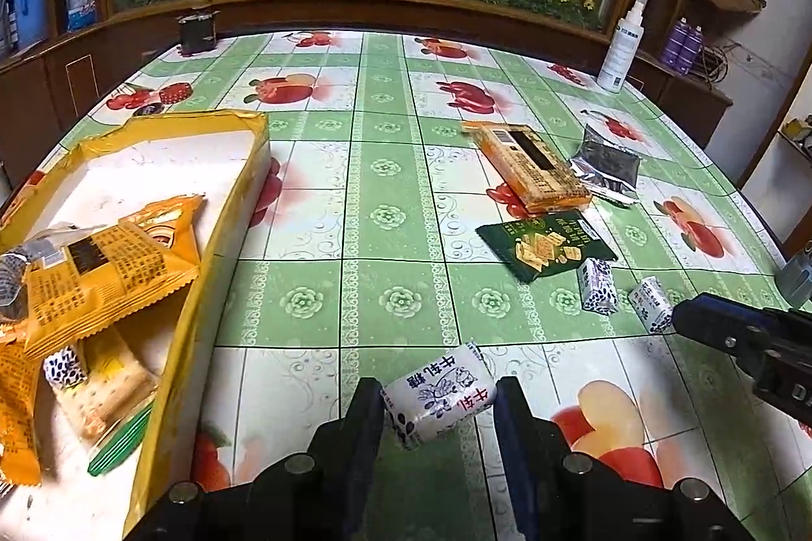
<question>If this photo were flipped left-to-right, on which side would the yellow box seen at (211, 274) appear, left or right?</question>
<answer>right</answer>
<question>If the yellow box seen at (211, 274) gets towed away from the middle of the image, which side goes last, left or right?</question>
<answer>right</answer>
